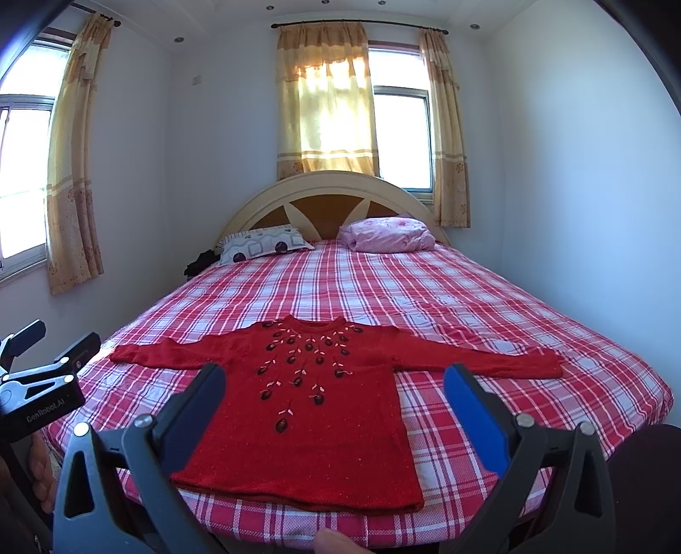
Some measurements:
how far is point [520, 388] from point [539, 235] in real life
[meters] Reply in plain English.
Taking depth into account, point [539, 235] and point [520, 388] are 1.76 metres apart.
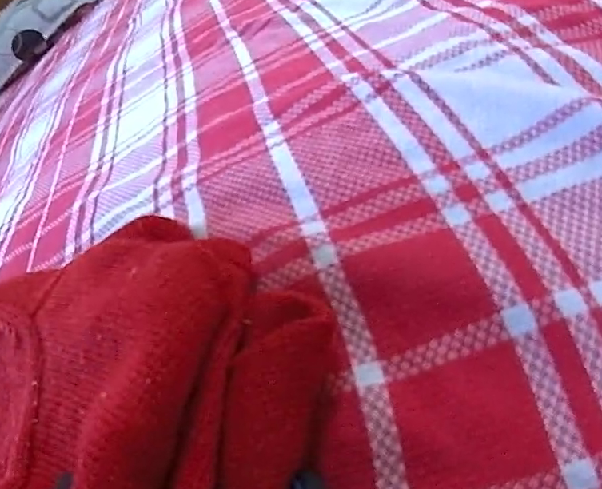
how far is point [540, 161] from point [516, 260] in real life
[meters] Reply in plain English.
Taking depth into account, point [516, 260] and point [540, 161] are 0.04 metres apart.
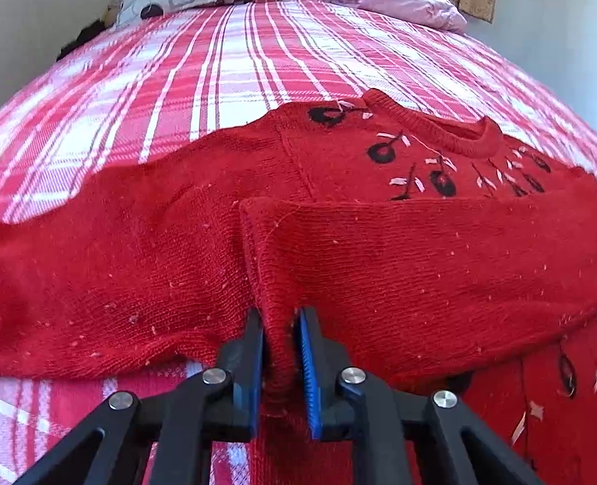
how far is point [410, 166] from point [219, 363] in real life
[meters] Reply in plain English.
Taking depth into account, point [219, 363] and point [410, 166] are 0.18 metres apart.
